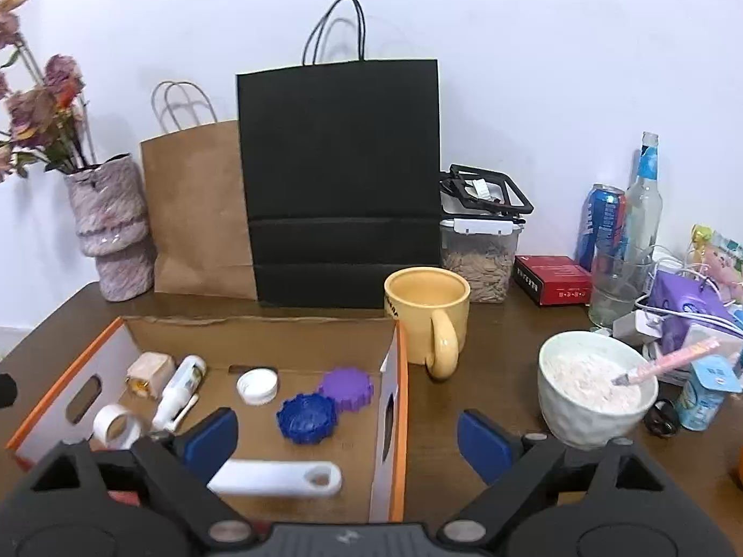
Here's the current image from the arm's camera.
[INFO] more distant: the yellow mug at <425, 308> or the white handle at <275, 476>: yellow mug
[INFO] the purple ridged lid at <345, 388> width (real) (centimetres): 5.1
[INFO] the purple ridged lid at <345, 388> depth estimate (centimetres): 38.7
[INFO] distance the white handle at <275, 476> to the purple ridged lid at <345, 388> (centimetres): 12.3
